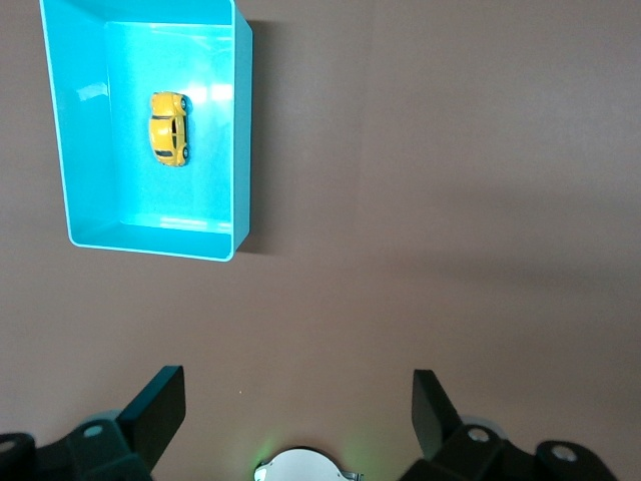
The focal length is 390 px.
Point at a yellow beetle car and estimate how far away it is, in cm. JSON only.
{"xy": [167, 124], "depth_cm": 54.5}
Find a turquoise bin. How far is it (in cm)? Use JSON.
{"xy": [116, 52], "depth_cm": 56.2}
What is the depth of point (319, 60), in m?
0.533
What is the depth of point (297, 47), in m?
0.532
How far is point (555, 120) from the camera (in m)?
0.518
